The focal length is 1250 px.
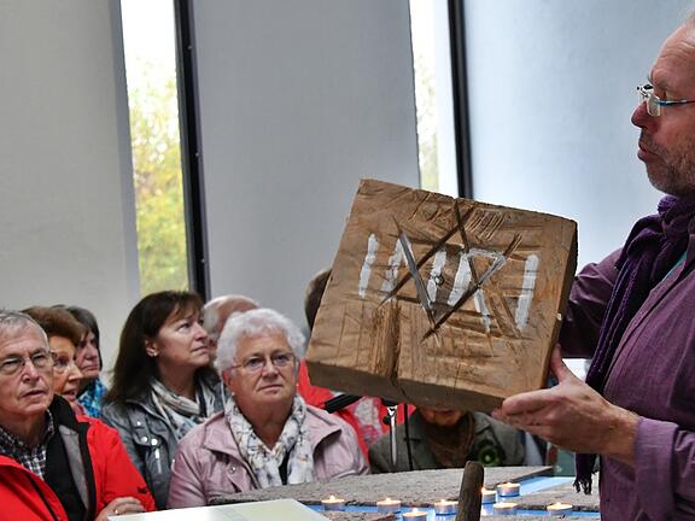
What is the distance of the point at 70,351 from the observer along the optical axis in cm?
461

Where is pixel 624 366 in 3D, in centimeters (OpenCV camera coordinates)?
(38, 15, 172)

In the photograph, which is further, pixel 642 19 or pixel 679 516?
pixel 642 19

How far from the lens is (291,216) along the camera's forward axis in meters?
6.75

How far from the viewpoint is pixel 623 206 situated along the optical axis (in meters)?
6.43

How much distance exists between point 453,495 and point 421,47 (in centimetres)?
511

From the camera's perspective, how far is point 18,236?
571 cm

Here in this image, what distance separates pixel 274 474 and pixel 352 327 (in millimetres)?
2125

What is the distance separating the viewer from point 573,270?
1.78 meters

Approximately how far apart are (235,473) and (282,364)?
0.41m

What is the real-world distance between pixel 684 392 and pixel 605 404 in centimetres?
11

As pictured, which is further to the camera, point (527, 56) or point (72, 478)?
point (527, 56)

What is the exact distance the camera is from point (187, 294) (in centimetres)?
479

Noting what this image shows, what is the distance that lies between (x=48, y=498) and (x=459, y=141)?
4.83m

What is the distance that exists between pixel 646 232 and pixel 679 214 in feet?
0.28

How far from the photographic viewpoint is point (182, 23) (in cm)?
649

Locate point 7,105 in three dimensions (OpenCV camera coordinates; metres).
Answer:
(-1.56, -0.71, 5.74)

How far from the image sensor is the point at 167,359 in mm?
4561

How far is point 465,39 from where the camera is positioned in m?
7.81

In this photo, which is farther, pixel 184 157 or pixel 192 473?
pixel 184 157

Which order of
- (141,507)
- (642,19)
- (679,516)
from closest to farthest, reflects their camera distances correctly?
(679,516)
(141,507)
(642,19)

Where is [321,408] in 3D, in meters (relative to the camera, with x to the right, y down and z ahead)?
(-0.09, 0.51, 4.34)

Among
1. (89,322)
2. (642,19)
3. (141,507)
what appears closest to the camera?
(141,507)
